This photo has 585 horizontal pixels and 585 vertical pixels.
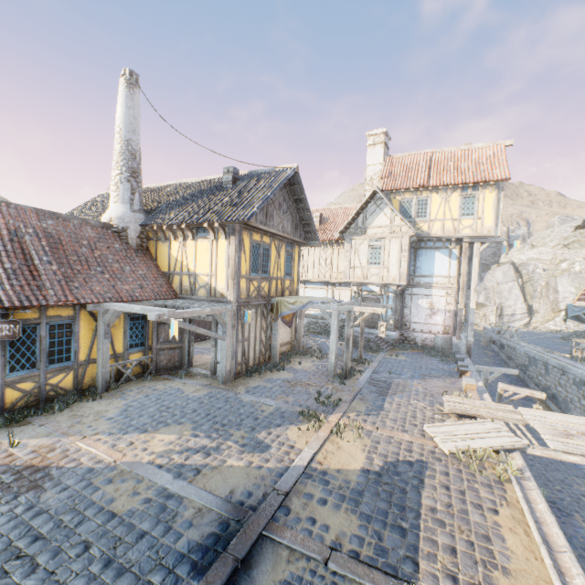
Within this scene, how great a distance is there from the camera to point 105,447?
256 inches

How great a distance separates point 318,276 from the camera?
72.6 ft

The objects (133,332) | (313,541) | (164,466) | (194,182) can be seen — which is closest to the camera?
(313,541)

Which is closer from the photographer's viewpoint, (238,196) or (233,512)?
(233,512)

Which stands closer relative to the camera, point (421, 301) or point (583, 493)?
point (583, 493)

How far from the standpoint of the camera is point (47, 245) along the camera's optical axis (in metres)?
8.87

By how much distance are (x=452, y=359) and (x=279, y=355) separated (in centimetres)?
957

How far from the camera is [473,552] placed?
14.3 feet

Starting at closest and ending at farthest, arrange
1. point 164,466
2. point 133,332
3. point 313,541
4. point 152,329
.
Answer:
point 313,541, point 164,466, point 133,332, point 152,329

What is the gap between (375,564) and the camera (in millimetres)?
4090

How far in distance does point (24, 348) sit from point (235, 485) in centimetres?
680

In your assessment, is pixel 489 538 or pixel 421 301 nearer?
pixel 489 538

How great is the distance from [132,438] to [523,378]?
24117mm

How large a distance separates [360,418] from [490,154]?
18207 mm

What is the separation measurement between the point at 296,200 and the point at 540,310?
1795 inches

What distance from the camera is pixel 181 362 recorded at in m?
11.7

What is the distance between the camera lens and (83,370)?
9.12 meters

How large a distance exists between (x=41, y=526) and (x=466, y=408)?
1026cm

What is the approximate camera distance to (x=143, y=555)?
160 inches

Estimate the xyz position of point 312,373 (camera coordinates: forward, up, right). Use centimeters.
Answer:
(1247, -345, 84)

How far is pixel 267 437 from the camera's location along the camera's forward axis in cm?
725

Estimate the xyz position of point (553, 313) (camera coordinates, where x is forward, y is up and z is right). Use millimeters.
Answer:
(40125, -2821, 35799)

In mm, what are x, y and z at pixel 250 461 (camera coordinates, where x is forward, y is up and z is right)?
(6273, -3617, -892)
